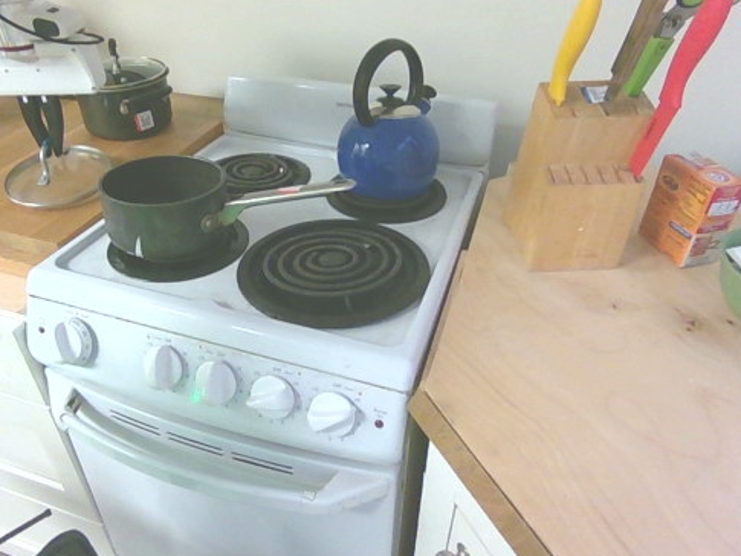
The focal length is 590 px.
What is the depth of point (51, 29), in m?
0.752
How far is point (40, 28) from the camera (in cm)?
75.1
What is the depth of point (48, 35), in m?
0.756
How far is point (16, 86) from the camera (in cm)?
81.1
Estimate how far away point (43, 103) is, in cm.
83.0
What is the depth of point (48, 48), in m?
0.772
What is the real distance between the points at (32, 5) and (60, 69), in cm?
8.2
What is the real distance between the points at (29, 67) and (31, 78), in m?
0.015
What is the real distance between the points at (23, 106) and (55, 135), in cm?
5.5
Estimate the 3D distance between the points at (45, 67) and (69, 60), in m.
0.037
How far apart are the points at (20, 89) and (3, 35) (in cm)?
8.2
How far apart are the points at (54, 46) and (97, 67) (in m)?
0.057
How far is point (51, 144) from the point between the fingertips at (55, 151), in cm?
2.1
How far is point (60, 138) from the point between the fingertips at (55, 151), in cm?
2.6
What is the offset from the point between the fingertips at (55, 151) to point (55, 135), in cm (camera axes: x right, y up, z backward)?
1.3, 1.9, 2.8
